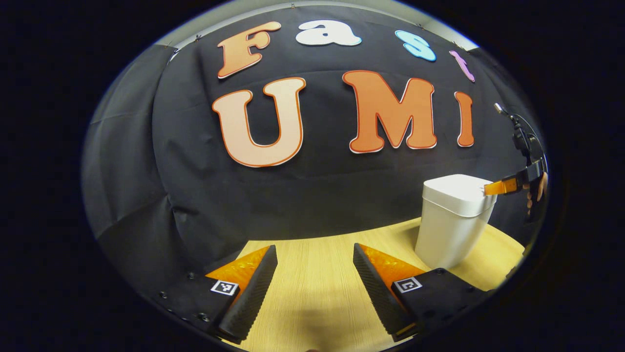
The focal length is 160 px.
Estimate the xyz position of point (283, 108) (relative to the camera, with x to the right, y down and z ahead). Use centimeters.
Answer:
(-8.3, -22.6, 39.4)

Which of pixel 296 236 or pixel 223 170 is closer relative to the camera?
pixel 223 170

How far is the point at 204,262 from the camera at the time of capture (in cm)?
43.3

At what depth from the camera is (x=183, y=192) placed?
40.1 cm

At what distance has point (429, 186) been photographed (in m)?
0.32

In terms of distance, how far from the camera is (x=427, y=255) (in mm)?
309

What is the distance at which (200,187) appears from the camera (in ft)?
1.47

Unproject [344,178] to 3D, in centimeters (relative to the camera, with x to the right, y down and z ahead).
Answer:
(9.7, -0.5, 47.0)

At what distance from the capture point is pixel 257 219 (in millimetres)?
530

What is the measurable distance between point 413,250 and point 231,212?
2.200 feet

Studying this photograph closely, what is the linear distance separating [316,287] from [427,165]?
572 millimetres

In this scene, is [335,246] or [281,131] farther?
[335,246]

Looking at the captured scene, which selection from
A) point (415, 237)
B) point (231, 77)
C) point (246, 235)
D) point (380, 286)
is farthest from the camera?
point (246, 235)

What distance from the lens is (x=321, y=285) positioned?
0.34m

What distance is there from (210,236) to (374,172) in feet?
2.15

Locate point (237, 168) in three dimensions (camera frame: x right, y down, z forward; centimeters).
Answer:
(-24.7, -4.0, 46.8)

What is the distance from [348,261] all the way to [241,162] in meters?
0.50

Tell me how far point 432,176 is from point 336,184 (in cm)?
37.7

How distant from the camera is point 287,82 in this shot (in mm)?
365

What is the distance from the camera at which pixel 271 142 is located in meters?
0.43

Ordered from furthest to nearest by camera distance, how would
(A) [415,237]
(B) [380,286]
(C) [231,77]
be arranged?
(A) [415,237], (C) [231,77], (B) [380,286]

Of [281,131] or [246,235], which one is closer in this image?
[281,131]

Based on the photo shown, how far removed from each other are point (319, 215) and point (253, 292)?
46.1cm
